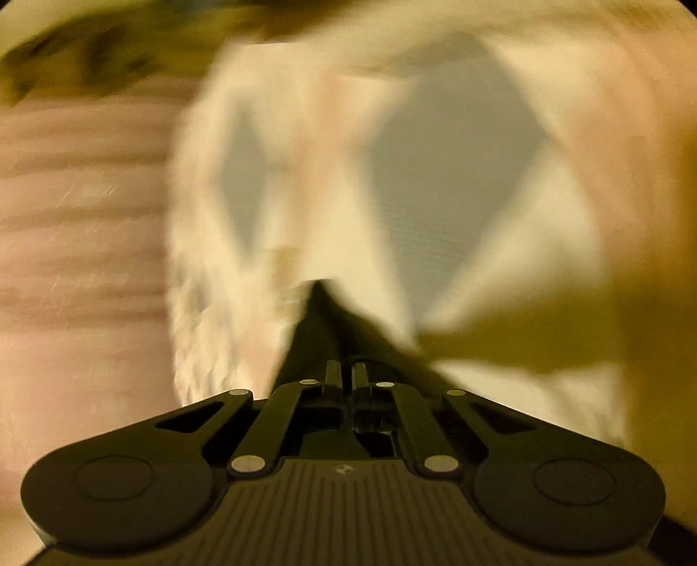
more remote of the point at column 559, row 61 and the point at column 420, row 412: the point at column 559, row 61
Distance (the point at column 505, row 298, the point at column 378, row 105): 16.7 cm
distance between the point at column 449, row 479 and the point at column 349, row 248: 20.4 cm
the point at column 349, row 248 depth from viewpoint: 24.3 cm
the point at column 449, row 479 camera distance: 5.2 cm
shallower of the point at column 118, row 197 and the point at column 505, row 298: the point at column 505, row 298
